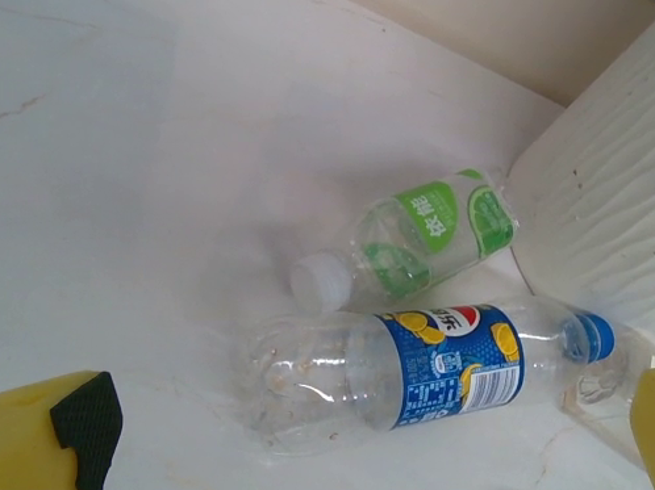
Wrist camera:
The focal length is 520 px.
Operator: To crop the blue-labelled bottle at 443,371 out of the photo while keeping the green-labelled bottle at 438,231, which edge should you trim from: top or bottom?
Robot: bottom
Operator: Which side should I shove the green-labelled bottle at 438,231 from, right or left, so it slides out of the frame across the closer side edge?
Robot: left
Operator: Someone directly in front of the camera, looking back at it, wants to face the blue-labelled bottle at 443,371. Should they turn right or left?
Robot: left
